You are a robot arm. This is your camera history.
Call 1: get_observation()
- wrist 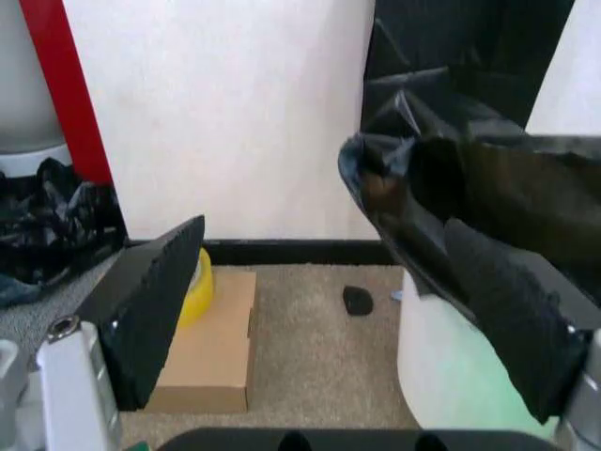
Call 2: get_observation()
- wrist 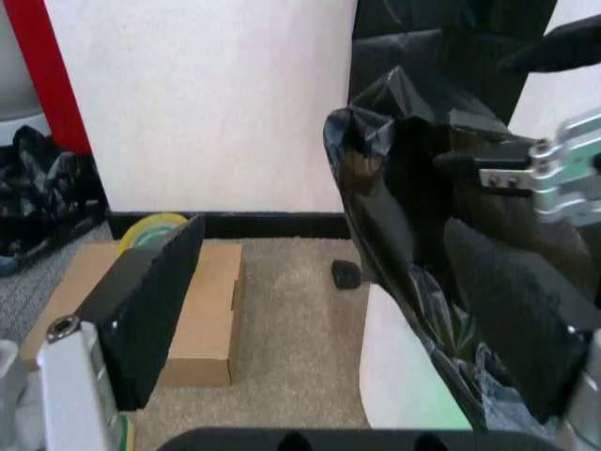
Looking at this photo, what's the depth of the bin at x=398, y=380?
approx. 33.9 centimeters
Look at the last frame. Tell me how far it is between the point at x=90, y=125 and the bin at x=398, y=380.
approx. 58.6 centimeters
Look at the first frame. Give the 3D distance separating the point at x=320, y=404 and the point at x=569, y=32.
approx. 60.6 centimeters
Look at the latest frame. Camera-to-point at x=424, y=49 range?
approx. 45.4 centimeters
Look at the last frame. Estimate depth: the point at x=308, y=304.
approx. 55.9 centimeters
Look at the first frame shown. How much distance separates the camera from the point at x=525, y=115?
approx. 51.1 centimeters
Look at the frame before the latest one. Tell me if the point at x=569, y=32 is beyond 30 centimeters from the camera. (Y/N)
Y
